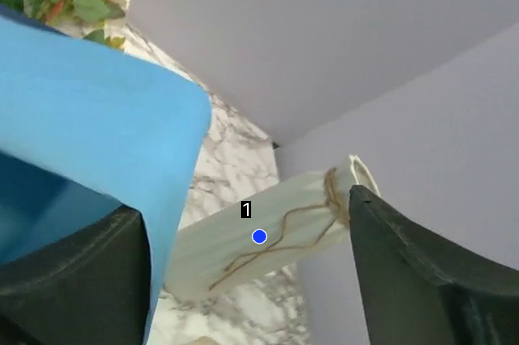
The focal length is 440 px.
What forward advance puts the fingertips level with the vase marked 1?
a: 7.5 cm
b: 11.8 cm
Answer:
b
